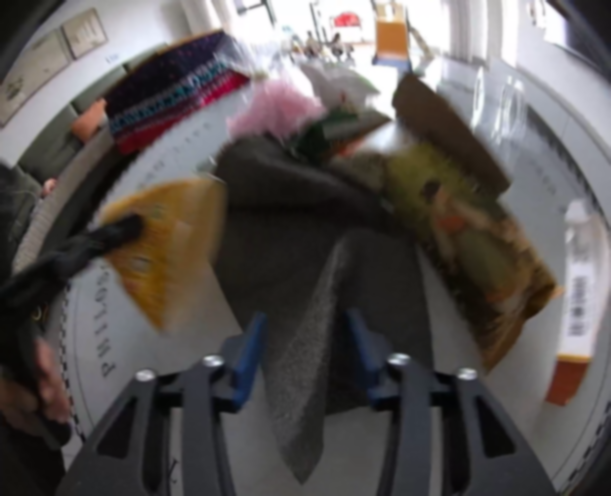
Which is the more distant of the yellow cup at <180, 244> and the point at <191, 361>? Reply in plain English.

The point at <191, 361> lies farther out.

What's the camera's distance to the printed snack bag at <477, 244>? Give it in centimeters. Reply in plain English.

Around 9.4 cm.

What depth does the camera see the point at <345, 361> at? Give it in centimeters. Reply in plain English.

11.0 cm.

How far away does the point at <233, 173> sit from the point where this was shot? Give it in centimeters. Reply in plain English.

Maybe 15.1 cm.

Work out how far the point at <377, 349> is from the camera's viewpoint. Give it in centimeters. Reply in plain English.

8.3 cm or so.

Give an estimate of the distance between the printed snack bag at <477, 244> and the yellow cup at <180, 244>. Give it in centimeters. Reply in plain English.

It's about 15.3 cm.

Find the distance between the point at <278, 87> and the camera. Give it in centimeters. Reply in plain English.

I'd estimate 17.1 cm.

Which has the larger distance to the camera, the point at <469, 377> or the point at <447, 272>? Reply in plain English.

The point at <447, 272>, I'd say.

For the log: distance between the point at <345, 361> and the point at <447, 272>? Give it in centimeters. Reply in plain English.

That's roughly 7.3 cm.

